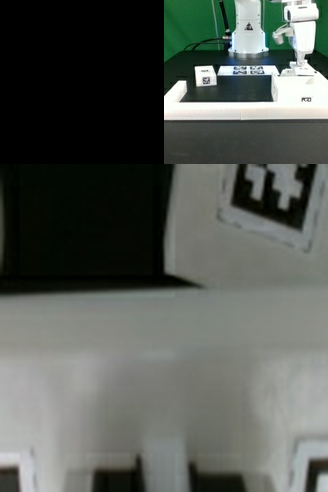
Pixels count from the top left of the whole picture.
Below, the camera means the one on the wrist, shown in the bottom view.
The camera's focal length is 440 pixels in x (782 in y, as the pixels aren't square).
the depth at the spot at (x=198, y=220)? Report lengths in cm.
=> Approx. 12.1 centimeters
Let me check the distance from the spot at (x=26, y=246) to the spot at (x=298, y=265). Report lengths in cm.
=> Approx. 8.1 centimeters
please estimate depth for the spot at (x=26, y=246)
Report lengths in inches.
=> Approx. 5.3 inches
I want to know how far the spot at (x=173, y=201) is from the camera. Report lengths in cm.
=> Approx. 12.0 centimeters
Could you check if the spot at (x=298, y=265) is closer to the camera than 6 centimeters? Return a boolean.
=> False
